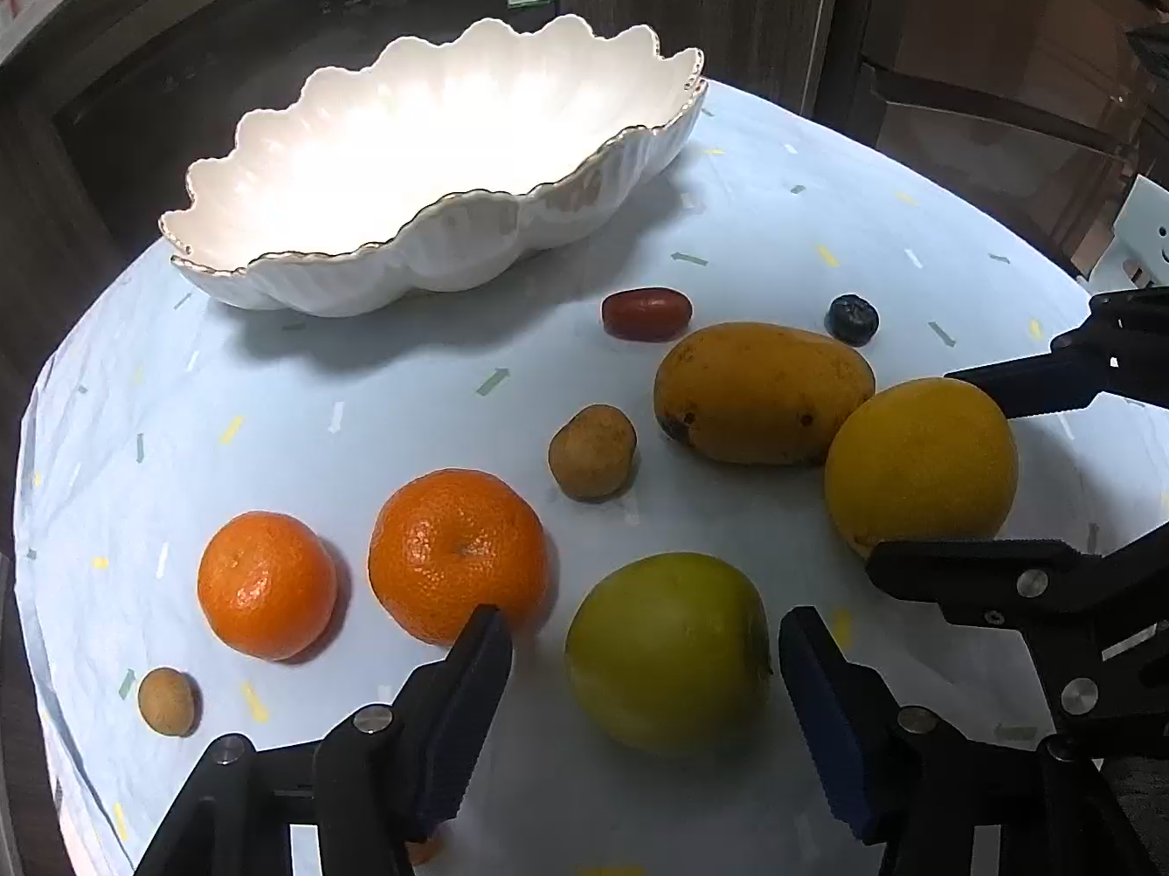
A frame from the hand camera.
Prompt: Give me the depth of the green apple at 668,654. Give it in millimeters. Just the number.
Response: 101

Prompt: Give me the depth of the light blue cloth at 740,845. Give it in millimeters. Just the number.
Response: 114

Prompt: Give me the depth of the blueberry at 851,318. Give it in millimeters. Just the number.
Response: 193

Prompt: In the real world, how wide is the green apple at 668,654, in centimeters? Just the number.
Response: 4.4

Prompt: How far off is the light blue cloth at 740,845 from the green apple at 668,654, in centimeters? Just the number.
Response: 6.4

